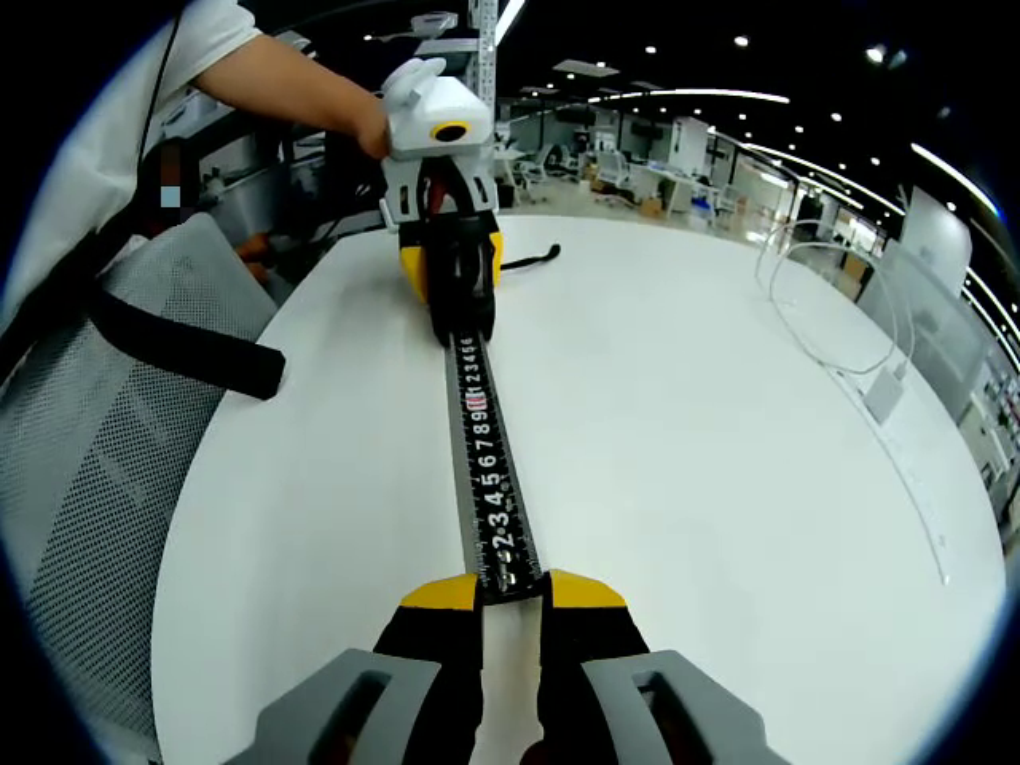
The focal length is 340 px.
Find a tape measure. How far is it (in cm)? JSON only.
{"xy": [507, 566], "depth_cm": 11.5}
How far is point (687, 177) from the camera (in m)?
3.431
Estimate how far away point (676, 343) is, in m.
0.250
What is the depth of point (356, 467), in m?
0.160
